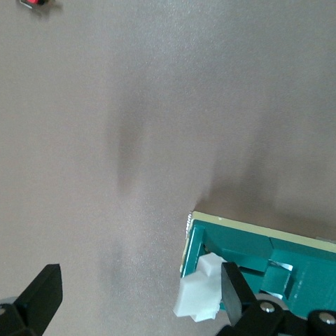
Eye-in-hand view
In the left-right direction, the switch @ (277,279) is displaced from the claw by 8.3cm right.
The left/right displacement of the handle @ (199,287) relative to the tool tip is 3.3cm right.
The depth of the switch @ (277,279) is 16.3cm.
